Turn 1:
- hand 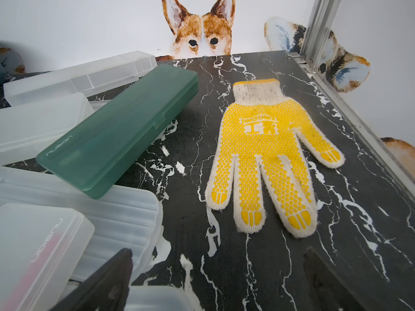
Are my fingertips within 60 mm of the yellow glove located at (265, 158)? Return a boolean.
False

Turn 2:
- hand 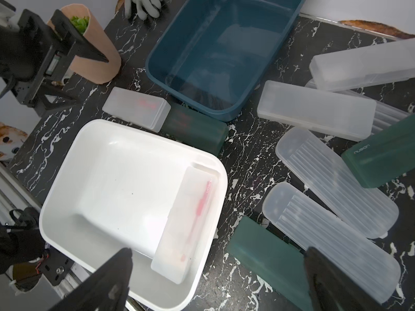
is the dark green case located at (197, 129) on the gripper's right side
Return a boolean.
False

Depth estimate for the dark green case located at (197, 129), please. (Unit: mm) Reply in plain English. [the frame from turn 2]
Seen from the camera, the dark green case located at (197, 129) lies at a depth of 378 mm.

